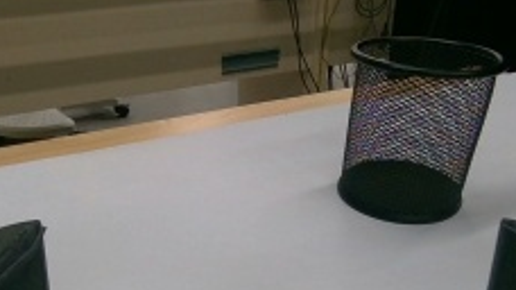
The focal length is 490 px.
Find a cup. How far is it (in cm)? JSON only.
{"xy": [415, 130], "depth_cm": 28.6}
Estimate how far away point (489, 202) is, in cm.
33.3
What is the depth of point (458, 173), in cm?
30.3
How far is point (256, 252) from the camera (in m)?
0.29
